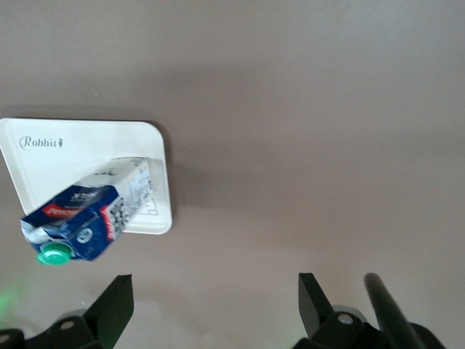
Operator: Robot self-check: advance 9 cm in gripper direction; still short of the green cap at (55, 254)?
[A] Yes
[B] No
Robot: A
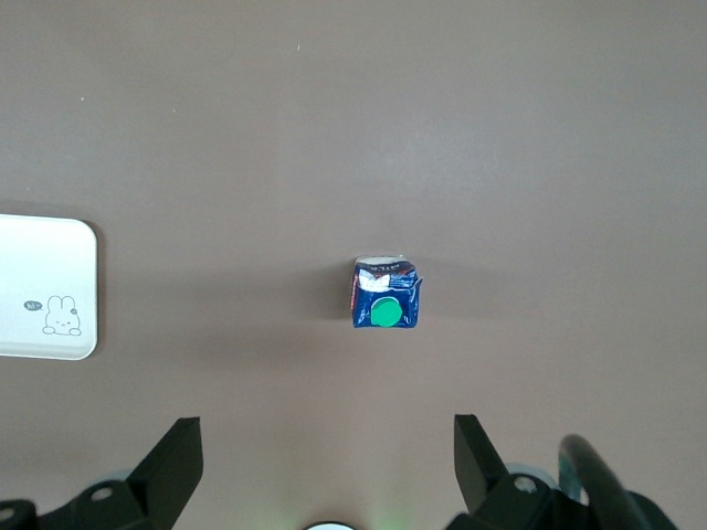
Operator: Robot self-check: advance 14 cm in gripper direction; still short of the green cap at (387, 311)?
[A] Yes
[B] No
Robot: A
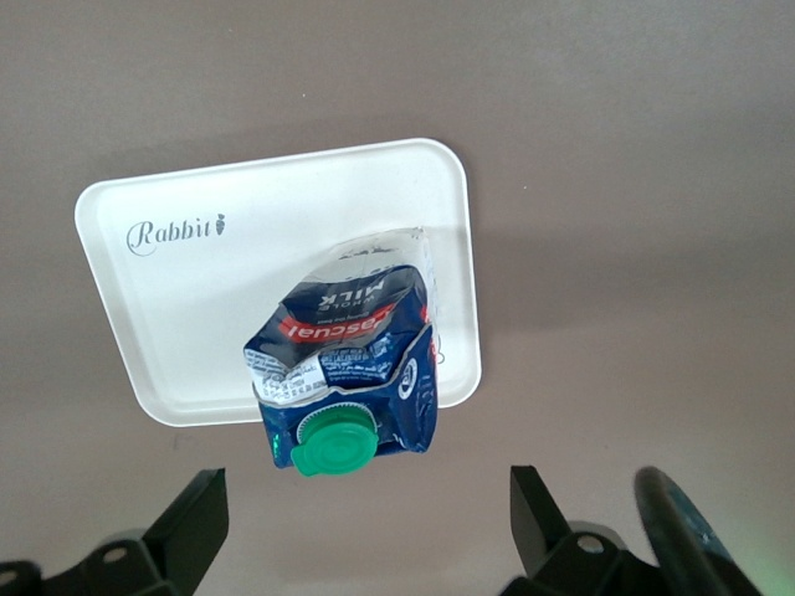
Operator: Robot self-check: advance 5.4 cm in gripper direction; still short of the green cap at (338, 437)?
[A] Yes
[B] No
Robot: B
